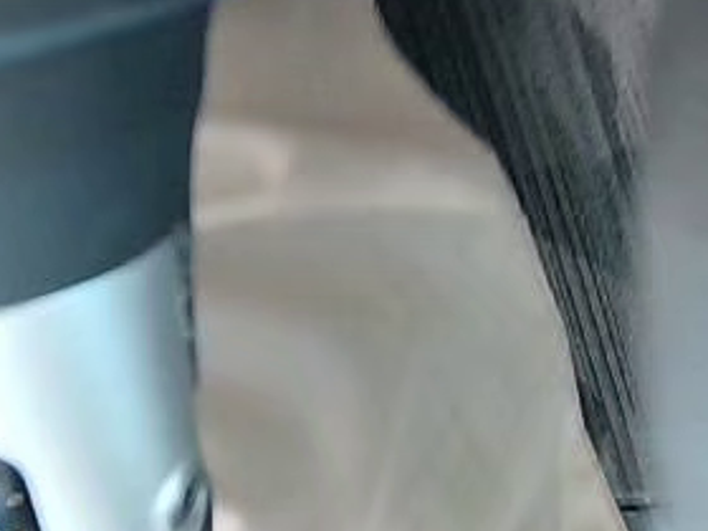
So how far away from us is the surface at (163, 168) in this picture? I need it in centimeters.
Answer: 8.9 centimeters
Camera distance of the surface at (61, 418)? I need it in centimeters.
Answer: 9.7 centimeters
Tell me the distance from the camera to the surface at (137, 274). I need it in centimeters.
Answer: 8.9 centimeters
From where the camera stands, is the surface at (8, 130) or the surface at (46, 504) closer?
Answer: the surface at (8, 130)
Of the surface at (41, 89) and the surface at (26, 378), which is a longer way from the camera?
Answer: the surface at (26, 378)
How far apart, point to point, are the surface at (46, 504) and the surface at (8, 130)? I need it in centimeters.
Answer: 5.7 centimeters
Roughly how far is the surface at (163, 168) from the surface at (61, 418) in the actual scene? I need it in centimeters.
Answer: 3.2 centimeters
